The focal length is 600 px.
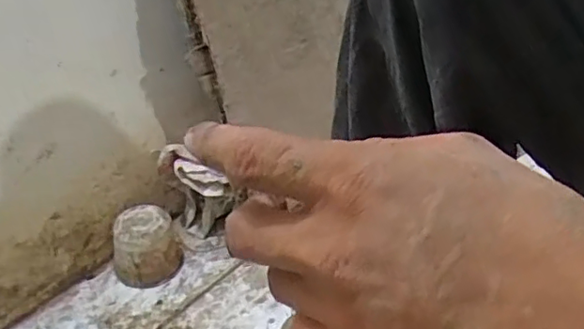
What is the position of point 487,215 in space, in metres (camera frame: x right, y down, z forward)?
(0.060, 0.016, 0.186)

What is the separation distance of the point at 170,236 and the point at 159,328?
0.120 meters

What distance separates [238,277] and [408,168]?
0.648 metres

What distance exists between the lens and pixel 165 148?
33.15 inches

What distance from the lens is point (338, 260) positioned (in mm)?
194

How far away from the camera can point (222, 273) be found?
0.828m

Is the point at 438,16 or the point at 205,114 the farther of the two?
the point at 205,114

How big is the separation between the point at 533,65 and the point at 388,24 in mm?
96

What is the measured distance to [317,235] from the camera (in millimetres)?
201

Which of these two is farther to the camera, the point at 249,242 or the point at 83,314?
the point at 83,314

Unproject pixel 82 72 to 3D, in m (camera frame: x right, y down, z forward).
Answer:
(-0.267, -0.117, 0.749)

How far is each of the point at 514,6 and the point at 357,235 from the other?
23.6 centimetres

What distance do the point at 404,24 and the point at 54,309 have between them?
0.603 m

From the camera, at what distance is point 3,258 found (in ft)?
2.364

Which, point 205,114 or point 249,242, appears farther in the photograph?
point 205,114

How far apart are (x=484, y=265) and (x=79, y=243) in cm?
71.3

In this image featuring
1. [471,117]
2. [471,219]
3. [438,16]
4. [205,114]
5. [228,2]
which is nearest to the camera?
[471,219]

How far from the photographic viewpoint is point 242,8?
0.769 m

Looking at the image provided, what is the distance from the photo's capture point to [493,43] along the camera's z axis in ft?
1.240

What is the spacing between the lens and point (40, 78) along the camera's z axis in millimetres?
714

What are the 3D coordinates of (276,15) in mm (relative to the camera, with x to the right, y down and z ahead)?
(-21, -202, 805)

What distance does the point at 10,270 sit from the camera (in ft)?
2.396

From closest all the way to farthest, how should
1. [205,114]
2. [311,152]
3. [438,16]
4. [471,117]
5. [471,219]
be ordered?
1. [471,219]
2. [311,152]
3. [438,16]
4. [471,117]
5. [205,114]
